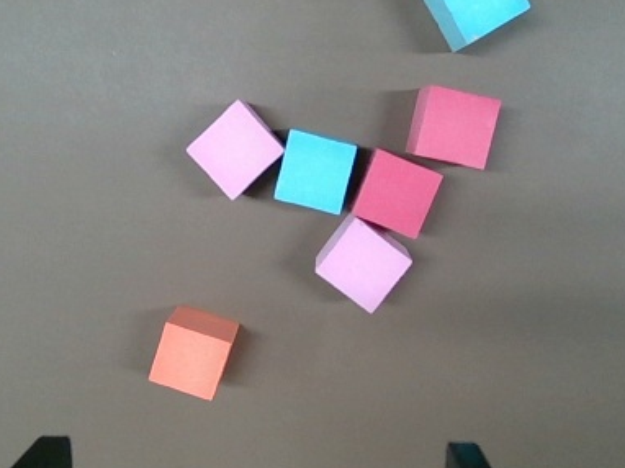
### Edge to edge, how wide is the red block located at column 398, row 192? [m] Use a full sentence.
From the image, the width of the red block located at column 398, row 192 is estimated at 0.062 m.

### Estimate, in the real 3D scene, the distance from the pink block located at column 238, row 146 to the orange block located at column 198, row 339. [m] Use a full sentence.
The estimated distance from the orange block located at column 198, row 339 to the pink block located at column 238, row 146 is 0.177 m.

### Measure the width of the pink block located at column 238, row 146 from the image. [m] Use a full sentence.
The physical width of the pink block located at column 238, row 146 comes out to 0.064 m.

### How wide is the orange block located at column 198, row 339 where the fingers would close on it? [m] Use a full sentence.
From the image, the width of the orange block located at column 198, row 339 is estimated at 0.061 m.

